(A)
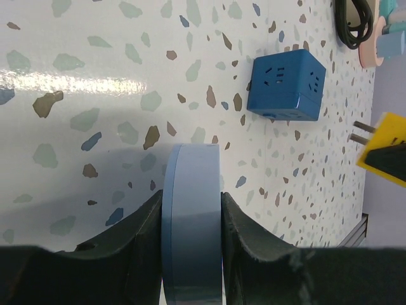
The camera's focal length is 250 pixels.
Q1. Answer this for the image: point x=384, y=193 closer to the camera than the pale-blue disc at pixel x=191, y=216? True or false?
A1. False.

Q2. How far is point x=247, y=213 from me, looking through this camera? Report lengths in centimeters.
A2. 30.0

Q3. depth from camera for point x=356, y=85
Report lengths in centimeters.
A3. 54.1

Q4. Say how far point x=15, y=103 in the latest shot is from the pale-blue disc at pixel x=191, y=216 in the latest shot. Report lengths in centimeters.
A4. 11.4

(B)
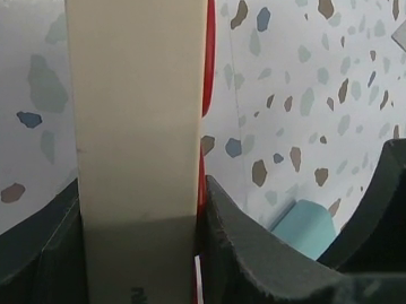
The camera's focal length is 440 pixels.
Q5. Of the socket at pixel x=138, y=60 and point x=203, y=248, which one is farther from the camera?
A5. point x=203, y=248

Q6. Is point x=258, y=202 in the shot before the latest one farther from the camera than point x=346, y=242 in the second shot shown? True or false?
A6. True.

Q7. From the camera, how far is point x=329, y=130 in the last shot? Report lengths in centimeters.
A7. 34.8

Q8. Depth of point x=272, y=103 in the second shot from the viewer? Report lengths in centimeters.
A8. 29.1

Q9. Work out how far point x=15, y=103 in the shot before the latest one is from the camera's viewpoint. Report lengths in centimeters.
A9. 13.3

